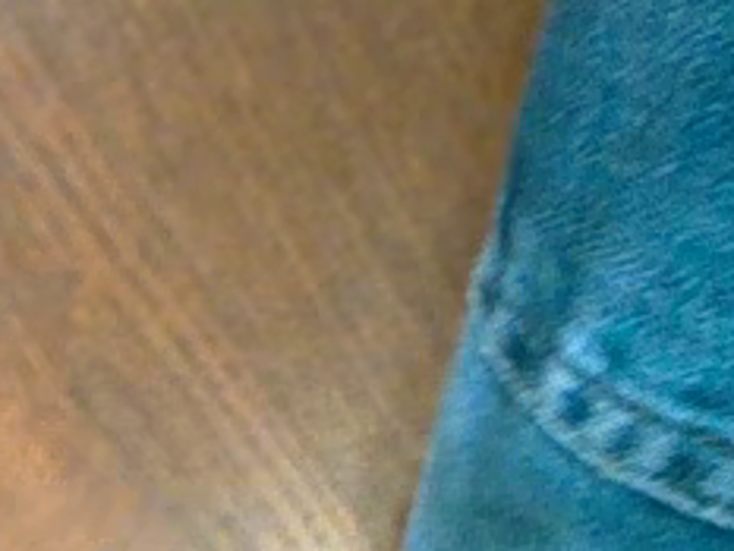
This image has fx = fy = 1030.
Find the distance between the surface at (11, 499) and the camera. Maybe 6.9 in.
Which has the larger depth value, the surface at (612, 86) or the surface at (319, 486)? The surface at (319, 486) is the farther one.
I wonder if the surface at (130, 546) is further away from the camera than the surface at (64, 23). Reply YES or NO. YES.
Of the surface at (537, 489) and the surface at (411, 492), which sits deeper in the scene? Looks like the surface at (411, 492).
